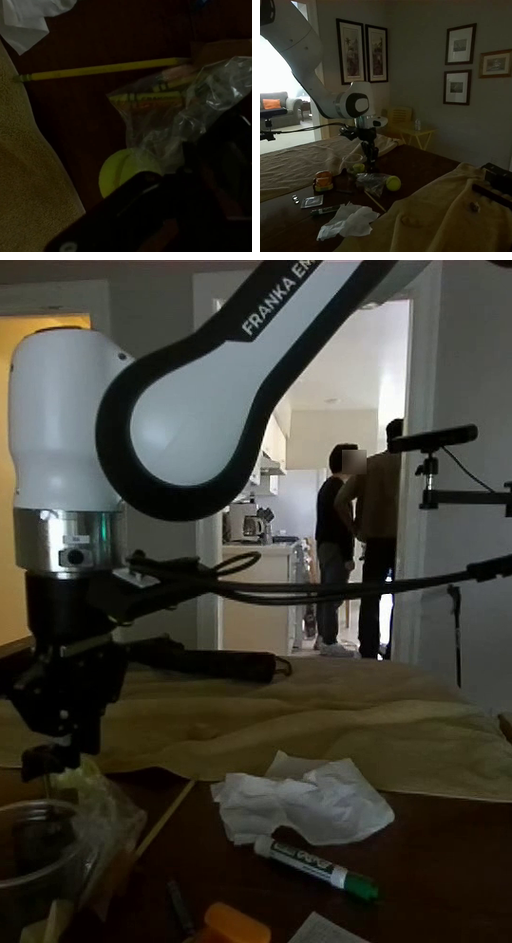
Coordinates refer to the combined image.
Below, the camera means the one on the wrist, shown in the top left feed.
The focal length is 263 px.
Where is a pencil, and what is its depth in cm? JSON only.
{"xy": [100, 70], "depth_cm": 26.0}
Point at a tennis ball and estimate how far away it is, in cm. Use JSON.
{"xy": [118, 169], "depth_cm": 25.1}
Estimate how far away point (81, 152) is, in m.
0.30
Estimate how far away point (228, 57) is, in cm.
22.5
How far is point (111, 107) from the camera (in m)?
0.28
